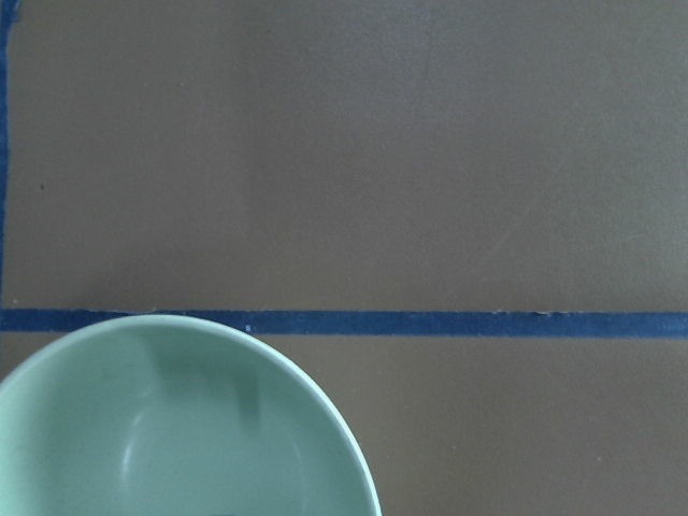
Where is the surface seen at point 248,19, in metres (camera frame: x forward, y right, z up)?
(0.213, -0.041, 0.102)

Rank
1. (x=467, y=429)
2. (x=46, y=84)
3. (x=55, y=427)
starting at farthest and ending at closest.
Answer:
(x=46, y=84), (x=467, y=429), (x=55, y=427)

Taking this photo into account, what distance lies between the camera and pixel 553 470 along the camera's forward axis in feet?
0.63

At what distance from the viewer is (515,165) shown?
0.20 metres

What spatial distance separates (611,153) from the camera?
0.20 m

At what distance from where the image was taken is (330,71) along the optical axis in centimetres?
20.9

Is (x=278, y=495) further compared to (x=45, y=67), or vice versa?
(x=45, y=67)

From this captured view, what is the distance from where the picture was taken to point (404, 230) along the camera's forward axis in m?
0.20

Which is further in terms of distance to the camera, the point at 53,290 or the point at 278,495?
the point at 53,290

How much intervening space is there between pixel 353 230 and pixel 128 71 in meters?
0.12

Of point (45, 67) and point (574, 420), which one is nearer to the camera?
point (574, 420)

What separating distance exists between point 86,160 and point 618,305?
22.8cm

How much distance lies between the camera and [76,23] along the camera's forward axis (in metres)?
0.22

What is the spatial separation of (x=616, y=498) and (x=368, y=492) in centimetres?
10.3

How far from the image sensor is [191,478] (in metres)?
0.19

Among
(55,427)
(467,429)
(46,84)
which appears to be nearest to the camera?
(55,427)

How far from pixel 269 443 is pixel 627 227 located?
0.16 metres

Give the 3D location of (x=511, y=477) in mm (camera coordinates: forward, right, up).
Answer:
(193, 64, -86)

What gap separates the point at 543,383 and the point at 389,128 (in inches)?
4.68

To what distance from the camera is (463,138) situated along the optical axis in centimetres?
20.3

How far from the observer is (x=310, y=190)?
20.6 cm

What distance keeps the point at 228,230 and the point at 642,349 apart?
0.17 m

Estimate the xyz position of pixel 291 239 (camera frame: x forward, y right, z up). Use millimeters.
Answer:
(205, -22, 7)
